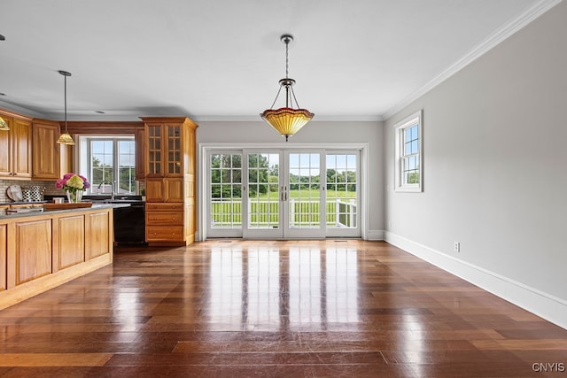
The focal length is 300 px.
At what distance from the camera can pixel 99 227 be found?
4129 millimetres

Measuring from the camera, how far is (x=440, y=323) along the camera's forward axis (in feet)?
7.70

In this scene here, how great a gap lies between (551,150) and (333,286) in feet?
7.38

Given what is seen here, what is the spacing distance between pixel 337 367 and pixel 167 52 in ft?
11.1

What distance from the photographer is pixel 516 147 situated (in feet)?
9.02

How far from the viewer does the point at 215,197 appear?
6.36m

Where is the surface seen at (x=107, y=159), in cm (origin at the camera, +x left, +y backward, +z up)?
(354, -608, 59)

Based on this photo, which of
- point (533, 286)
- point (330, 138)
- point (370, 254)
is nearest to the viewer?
point (533, 286)

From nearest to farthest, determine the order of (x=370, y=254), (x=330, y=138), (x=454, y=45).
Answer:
(x=454, y=45) → (x=370, y=254) → (x=330, y=138)

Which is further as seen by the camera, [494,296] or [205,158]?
[205,158]

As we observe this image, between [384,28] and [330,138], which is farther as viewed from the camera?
[330,138]

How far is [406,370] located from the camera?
5.75ft

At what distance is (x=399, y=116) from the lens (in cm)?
542

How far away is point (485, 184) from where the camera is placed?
3.17 metres

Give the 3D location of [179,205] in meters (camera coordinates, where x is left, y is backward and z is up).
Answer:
(1.90, -5.52, -0.31)

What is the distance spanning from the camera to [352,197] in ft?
21.0

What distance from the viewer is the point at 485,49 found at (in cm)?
311

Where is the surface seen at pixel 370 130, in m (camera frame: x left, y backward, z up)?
(-1.80, -6.22, 1.21)

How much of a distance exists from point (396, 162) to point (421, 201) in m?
1.19

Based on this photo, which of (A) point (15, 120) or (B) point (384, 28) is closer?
(B) point (384, 28)

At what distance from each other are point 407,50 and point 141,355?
144 inches

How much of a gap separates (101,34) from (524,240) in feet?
14.3

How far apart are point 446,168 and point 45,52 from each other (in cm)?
492
